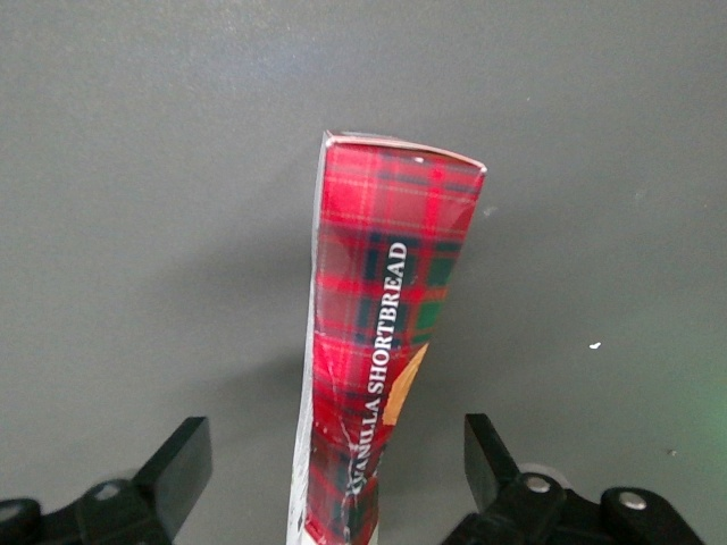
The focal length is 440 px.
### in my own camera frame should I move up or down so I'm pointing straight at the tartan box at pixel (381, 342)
up

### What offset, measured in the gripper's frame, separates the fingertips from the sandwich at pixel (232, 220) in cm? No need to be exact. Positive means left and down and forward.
no sandwich in view

